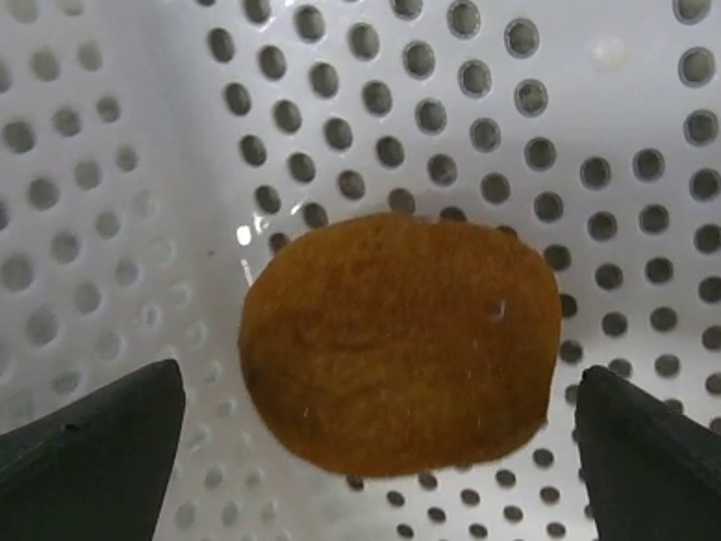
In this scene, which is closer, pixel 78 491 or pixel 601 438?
pixel 78 491

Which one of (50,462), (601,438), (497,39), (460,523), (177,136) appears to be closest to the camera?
(50,462)

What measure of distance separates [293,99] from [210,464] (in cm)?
8.8

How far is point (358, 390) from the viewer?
134 millimetres

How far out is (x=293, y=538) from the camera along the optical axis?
0.656 ft

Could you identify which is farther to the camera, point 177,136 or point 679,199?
point 177,136

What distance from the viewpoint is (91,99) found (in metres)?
0.153

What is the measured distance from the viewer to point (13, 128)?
13.8 centimetres

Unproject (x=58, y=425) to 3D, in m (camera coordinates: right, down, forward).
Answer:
(-0.045, 0.023, 0.110)

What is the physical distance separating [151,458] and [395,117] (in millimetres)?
85

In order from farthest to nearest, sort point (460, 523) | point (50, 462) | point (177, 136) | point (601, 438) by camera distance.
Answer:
point (460, 523)
point (177, 136)
point (601, 438)
point (50, 462)

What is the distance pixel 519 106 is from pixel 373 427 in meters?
0.072

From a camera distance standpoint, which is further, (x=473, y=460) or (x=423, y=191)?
(x=423, y=191)

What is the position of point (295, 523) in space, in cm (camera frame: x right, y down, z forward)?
(-1.8, 7.0, 20.1)

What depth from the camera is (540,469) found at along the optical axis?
0.604 ft

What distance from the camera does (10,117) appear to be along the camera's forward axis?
0.450 ft

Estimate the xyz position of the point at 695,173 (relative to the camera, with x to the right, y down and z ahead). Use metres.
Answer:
(0.069, -0.020, 0.146)

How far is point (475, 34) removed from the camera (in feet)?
0.482

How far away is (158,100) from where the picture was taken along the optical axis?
166 mm

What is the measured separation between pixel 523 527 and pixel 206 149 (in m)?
0.128

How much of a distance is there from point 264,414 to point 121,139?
6.6cm

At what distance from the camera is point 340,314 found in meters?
0.134

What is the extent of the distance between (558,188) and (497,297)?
0.124 feet
